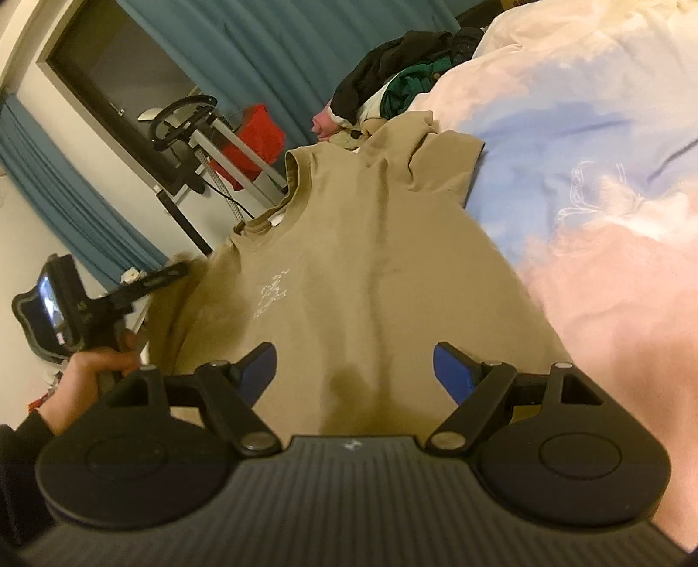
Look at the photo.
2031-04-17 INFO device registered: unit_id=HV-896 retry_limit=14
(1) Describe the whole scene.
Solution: A tan shirt is spread out on a bed with pink, blue and cream bedding, and a black gripper is in the foreground. On the left, a hand holds a dark handheld device. Behind the bed are a pile of clothes, blue-teal curtains and what looks like a piece of exercise equipment with a red cloth on it.
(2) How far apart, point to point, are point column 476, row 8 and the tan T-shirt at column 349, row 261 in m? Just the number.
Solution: 1.558
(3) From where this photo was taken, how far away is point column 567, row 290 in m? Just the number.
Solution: 0.147
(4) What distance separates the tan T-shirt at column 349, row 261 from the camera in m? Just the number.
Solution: 0.288
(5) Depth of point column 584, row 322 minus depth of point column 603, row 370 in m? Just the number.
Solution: 0.021
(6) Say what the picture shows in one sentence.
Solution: A black gripper faces a tan shirt laid out on a bed in a room with blue-teal curtains, while a hand at the left holds a dark device.
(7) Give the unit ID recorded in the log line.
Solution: HV-896
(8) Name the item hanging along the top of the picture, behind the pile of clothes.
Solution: A blue-teal curtain
